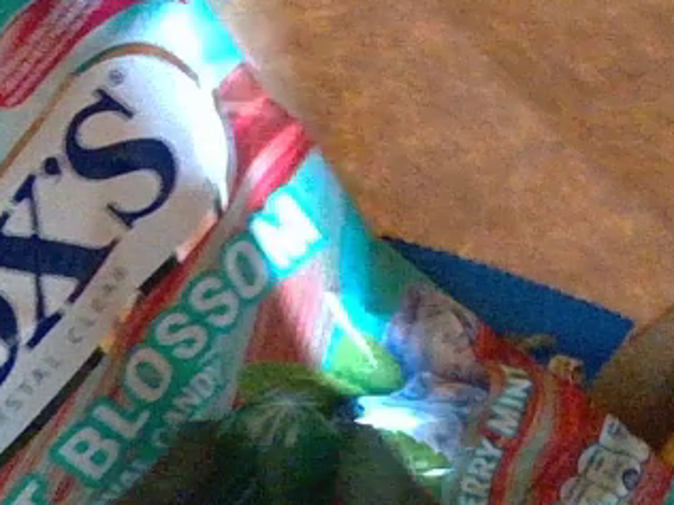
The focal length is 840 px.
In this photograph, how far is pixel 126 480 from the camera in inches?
4.79

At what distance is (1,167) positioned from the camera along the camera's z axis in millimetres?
121

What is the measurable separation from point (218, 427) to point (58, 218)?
40 millimetres

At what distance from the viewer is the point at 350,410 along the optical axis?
13.5 cm

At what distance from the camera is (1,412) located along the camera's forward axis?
12.0 centimetres

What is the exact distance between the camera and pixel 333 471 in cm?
12.5

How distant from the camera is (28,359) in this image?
0.396 ft

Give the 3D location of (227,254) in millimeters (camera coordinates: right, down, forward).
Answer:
(-17, 0, 128)

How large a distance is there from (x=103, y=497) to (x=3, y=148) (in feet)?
0.174

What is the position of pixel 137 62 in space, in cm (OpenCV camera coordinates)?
(-2.9, -2.7, 12.2)

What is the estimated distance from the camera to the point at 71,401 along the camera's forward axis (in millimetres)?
122

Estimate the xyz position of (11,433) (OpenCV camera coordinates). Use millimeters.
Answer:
(-48, 26, 120)

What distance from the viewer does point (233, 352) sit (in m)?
0.129

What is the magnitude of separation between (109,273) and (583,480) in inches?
3.50

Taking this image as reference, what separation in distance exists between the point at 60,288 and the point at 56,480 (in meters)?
0.028

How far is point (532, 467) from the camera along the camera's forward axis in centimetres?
14.4
